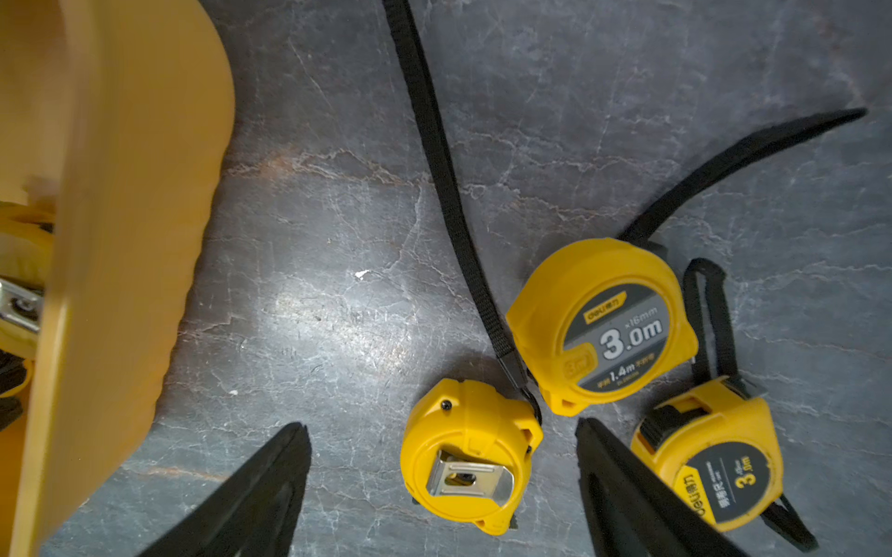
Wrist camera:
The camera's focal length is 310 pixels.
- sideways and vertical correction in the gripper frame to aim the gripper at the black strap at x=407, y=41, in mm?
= left 13, then up 107
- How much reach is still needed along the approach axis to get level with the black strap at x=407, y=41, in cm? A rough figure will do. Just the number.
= 8
